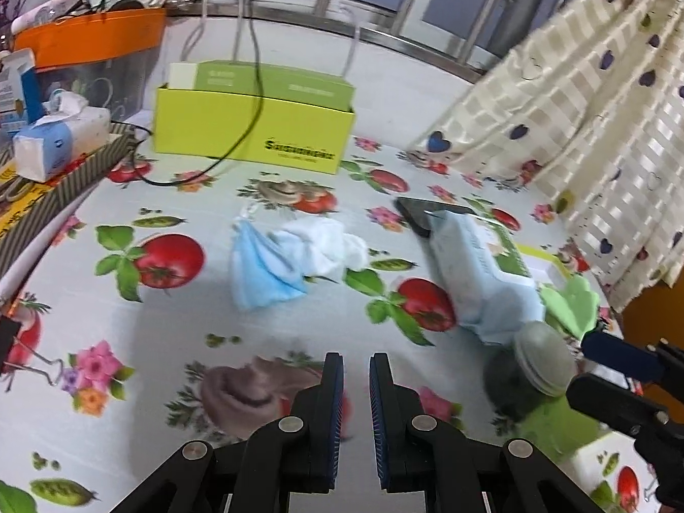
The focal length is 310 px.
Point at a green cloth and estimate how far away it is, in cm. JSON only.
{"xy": [573, 306], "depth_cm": 29.4}
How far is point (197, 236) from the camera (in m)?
0.267
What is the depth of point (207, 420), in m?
0.166
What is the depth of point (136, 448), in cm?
13.5
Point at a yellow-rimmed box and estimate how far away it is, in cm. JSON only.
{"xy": [302, 136], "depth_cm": 37.7}
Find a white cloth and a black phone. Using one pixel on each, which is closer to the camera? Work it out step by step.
White cloth: at (319, 244), depth ≈ 24.0 cm
Black phone: at (415, 212), depth ≈ 40.0 cm
Comparison: 24.0 < 40.0
Answer: white cloth
